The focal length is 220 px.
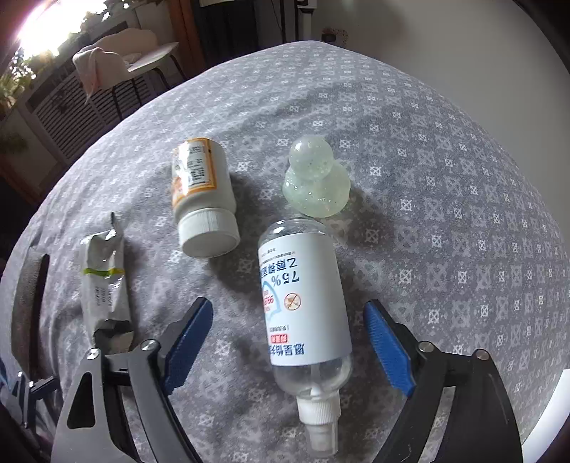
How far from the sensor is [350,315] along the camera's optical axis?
4.62 inches

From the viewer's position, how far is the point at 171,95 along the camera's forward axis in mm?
254

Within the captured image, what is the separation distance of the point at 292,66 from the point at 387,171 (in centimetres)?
23.5

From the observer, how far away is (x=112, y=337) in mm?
105

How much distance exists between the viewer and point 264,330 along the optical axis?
116mm

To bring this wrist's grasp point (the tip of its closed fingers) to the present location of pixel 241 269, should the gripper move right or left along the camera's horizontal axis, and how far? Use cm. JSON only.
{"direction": "left", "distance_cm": 2.8}

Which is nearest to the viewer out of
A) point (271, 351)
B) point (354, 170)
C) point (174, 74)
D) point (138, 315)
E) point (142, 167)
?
point (271, 351)

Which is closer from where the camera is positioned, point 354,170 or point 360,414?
point 360,414

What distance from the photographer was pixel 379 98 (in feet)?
0.596

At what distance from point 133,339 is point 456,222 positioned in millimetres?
252

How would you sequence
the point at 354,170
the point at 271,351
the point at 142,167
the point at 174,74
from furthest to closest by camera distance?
1. the point at 174,74
2. the point at 142,167
3. the point at 354,170
4. the point at 271,351

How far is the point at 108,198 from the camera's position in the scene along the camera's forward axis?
0.168 m

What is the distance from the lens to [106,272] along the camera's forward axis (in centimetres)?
11.9

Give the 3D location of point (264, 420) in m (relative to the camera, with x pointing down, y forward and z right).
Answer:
(0.103, 0.094, -0.012)

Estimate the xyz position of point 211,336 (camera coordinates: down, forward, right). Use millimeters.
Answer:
(56, 116, -44)

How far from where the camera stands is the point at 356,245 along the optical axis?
0.132 m

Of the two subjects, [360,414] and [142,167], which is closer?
[360,414]

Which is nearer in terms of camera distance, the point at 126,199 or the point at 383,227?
the point at 383,227

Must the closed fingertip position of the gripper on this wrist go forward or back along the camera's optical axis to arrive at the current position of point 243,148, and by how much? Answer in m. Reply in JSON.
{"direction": "forward", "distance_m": 0.043}

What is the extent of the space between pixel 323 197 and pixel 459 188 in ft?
0.420

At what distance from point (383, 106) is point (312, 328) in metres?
0.215

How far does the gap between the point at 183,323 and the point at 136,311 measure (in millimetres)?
71

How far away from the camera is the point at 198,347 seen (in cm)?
8.8

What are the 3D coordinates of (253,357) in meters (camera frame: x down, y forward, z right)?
(0.066, 0.110, -0.018)

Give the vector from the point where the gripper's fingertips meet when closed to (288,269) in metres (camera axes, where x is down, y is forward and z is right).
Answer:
(-0.024, -0.035, 0.000)

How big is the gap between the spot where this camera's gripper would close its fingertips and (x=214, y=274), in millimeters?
48

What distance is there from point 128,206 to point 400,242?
0.217 meters
